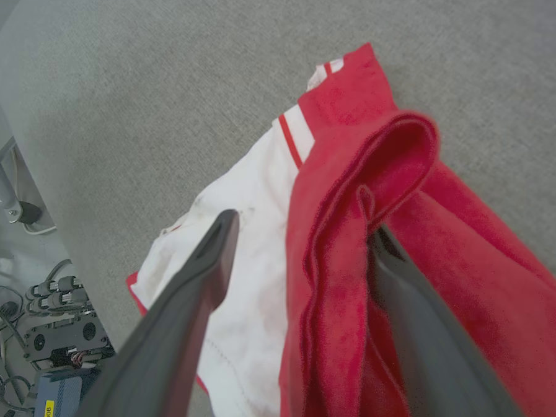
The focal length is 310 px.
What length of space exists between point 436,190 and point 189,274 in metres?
0.109

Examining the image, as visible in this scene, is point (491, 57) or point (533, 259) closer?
point (533, 259)

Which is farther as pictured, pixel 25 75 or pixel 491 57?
pixel 25 75

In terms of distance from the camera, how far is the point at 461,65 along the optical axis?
0.496ft

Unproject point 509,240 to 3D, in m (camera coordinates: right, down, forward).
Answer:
(0.094, 0.013, 0.117)

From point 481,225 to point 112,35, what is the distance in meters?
0.316

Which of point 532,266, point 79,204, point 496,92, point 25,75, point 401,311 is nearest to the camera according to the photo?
point 401,311

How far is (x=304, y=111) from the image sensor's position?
150mm

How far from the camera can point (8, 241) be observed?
81.3 cm

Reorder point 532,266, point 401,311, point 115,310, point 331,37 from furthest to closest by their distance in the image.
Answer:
point 115,310
point 331,37
point 532,266
point 401,311

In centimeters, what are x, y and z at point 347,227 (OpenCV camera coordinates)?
(2.0, 0.5, 8.8)

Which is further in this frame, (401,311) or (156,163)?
(156,163)

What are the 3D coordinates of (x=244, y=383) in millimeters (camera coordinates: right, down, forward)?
(-16, 82, 143)

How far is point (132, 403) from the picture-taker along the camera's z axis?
55 mm

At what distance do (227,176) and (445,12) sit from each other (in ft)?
0.510

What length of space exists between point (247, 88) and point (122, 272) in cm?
15.0

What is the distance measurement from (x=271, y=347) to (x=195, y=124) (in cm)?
14.7

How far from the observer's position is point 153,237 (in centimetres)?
20.4

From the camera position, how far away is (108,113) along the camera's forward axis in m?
0.245

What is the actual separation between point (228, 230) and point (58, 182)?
24.0 centimetres

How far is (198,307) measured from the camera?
7.6 centimetres

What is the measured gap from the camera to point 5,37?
373mm

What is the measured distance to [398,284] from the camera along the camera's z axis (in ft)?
0.248
